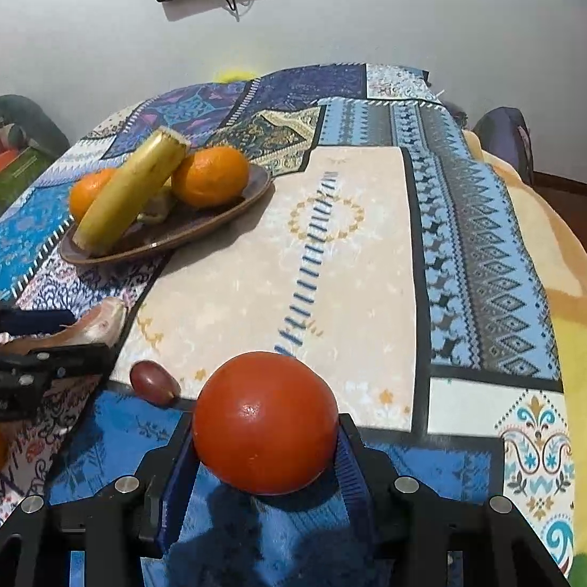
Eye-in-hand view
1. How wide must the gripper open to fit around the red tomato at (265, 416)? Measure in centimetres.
roughly 4.7 cm
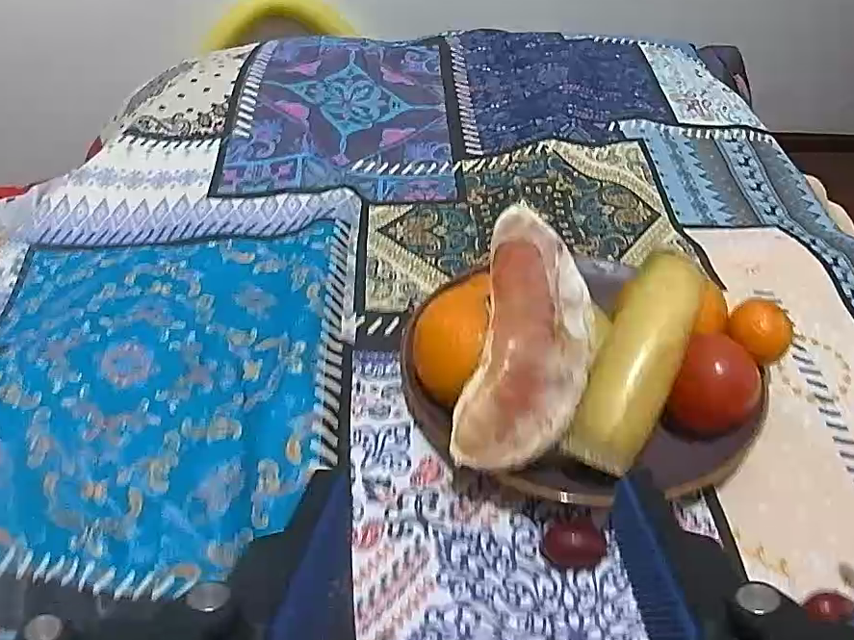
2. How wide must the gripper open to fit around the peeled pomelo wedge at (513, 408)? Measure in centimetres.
roughly 4.5 cm
